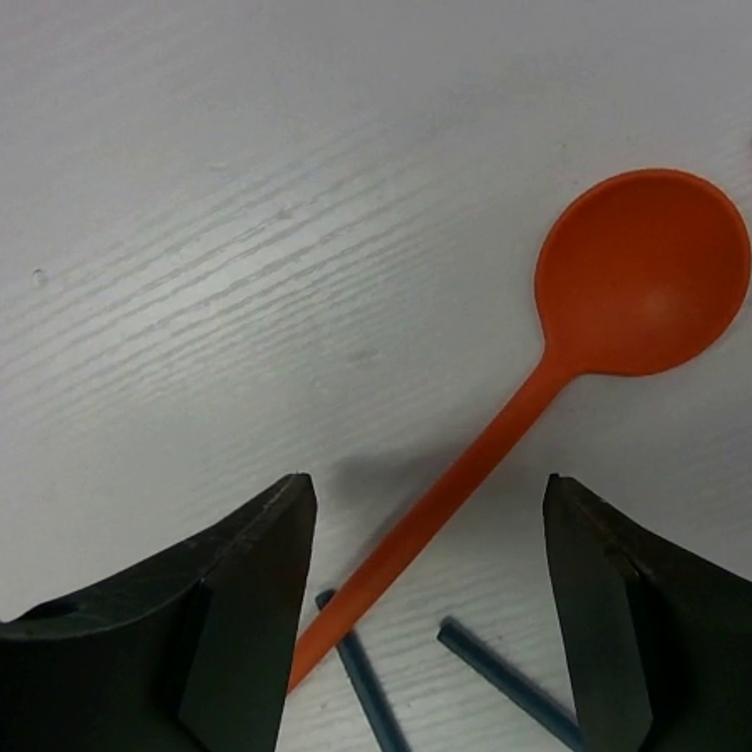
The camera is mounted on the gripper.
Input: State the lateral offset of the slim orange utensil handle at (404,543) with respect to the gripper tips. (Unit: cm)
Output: 0.5 centimeters to the left.
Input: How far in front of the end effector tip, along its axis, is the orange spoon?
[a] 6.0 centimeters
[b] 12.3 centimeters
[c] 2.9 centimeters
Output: [c]
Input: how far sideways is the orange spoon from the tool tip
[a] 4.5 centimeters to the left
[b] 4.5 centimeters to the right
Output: [b]
